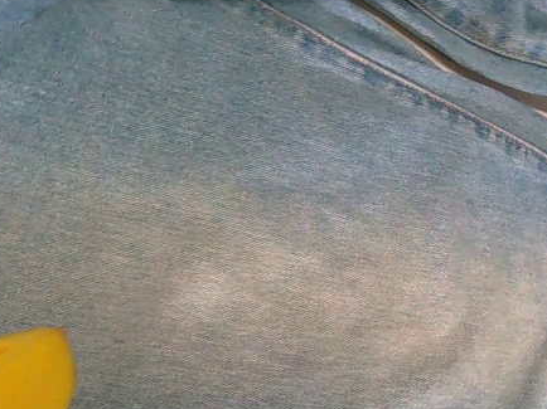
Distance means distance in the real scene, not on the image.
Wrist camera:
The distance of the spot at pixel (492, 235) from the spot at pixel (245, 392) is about 15.2 centimetres.
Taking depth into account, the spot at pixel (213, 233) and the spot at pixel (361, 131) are 9.0 centimetres apart.
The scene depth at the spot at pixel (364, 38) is 25.7 centimetres.
